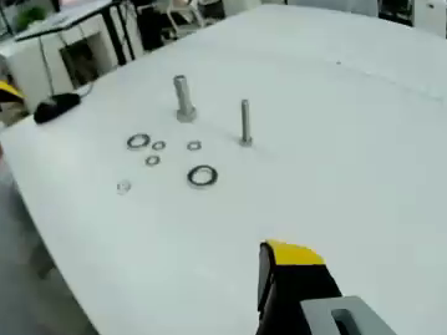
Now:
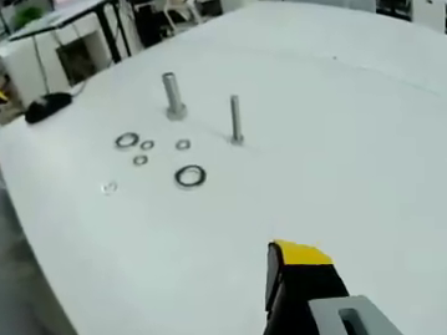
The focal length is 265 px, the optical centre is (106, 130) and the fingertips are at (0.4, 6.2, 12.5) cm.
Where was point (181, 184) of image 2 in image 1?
[193, 183]
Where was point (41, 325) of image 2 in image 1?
[45, 324]
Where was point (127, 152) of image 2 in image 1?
[139, 152]
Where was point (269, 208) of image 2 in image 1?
[277, 209]
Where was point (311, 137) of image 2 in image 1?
[317, 139]
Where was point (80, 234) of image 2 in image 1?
[94, 232]
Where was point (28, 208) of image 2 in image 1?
[40, 207]
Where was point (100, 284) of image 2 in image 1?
[115, 280]
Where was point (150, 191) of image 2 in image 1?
[162, 191]
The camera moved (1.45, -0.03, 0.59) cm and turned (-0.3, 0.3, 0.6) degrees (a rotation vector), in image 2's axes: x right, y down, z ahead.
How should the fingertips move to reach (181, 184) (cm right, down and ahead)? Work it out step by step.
In image 1: (193, 183)
Lens distortion: too large to triangulate
Depth by eye ~ 26.6 cm
Right of the camera ~ 7.8 cm
Down from the camera ~ 5.7 cm
Offset = (right, down, depth) - fingertips = (7.8, 5.7, 26.6) - (0.4, 6.2, 12.5) = (7.4, -0.5, 14.1) cm
Between the fingers? no
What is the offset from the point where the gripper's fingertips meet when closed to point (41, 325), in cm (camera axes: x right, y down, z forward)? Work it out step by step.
In image 1: (45, 324)
Lens distortion: too large to triangulate
Depth by eye ~ 17.7 cm
Right of the camera ~ -5.6 cm
Down from the camera ~ 16.8 cm
Offset = (right, down, depth) - fingertips = (-5.6, 16.8, 17.7) - (0.4, 6.2, 12.5) = (-6.0, 10.6, 5.2) cm
Between the fingers? no
